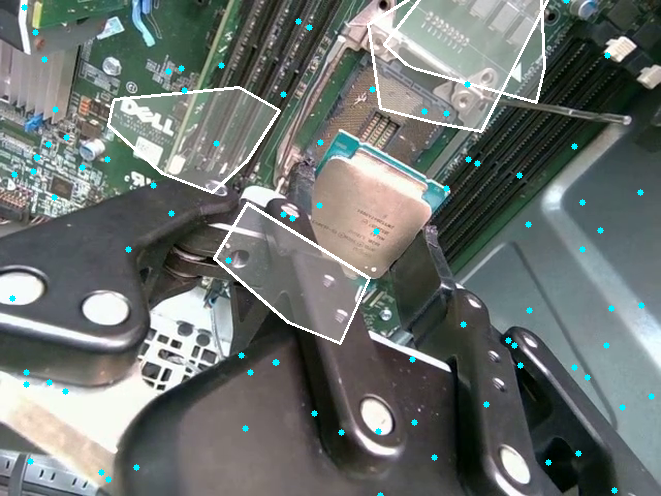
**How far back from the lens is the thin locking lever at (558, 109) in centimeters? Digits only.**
14.3

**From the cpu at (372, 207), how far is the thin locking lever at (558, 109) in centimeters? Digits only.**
7.4

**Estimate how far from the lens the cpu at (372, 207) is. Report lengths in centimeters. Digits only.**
14.4

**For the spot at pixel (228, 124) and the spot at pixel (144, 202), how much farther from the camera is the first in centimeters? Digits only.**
10.9

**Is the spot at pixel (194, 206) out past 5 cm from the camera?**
yes

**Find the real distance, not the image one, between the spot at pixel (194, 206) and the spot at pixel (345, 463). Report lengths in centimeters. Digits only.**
6.3

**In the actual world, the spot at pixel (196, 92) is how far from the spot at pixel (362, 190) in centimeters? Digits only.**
7.7

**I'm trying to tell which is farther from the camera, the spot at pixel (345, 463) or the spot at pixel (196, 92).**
spot at pixel (196, 92)

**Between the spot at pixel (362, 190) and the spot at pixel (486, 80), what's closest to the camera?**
spot at pixel (362, 190)

